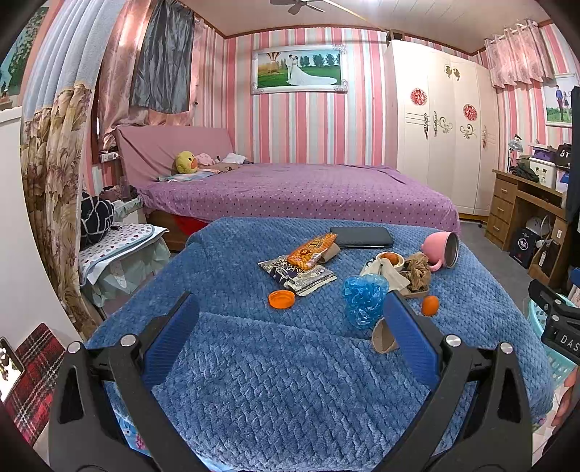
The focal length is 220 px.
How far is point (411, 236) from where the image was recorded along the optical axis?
0.529 metres

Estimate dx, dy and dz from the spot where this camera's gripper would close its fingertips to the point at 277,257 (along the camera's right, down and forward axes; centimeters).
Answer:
(-2.7, 2.0, 34.1)

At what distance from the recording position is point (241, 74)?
264.1 centimetres

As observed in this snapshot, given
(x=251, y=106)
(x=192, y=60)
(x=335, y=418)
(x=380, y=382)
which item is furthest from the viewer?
(x=251, y=106)

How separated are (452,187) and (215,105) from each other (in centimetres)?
330.7

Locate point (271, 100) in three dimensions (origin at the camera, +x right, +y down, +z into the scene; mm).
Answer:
(-254, -1816, 2750)

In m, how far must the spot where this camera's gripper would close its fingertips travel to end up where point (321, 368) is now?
0.156

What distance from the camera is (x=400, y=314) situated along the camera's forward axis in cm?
9.0

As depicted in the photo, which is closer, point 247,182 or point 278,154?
point 247,182

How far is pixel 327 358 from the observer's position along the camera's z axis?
0.232 metres

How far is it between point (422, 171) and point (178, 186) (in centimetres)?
244.8

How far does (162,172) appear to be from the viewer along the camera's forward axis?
168.6 cm

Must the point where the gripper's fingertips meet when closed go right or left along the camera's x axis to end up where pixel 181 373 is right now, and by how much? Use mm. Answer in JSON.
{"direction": "left", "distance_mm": 130}

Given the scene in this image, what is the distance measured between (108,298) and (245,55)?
3438 mm

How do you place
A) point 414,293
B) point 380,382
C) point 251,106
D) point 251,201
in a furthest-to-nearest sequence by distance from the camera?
1. point 251,106
2. point 251,201
3. point 414,293
4. point 380,382

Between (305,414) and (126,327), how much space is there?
10.80 inches

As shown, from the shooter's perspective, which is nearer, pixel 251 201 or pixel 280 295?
pixel 280 295

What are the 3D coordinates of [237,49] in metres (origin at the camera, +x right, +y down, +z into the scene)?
(-0.792, -2.733, 2.480)

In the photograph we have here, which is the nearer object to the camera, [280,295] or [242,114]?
[280,295]

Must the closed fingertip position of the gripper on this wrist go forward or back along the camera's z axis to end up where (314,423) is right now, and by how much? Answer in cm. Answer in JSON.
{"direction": "forward", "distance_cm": 2.7}

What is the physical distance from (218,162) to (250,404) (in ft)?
8.705

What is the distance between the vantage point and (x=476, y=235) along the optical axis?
1.774 metres

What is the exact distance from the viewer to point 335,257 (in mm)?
470

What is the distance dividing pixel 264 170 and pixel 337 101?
5.043ft

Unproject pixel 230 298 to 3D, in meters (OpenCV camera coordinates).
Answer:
(-0.098, 0.110, 0.346)

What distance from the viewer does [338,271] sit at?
42.2 cm

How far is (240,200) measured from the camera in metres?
1.215
